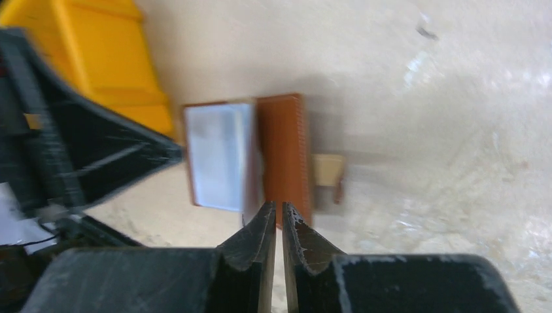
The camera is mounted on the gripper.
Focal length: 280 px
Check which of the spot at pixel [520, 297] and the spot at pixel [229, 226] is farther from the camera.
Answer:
The spot at pixel [229, 226].
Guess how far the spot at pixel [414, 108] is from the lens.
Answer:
~18.0 centimeters.
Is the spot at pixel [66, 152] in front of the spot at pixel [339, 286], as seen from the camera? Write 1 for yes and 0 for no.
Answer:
0
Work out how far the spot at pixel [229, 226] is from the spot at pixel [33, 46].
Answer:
~20.4 centimeters.
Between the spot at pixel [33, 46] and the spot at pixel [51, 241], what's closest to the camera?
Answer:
The spot at pixel [33, 46].
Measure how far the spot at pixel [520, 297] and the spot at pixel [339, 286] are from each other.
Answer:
~21.0 centimeters.
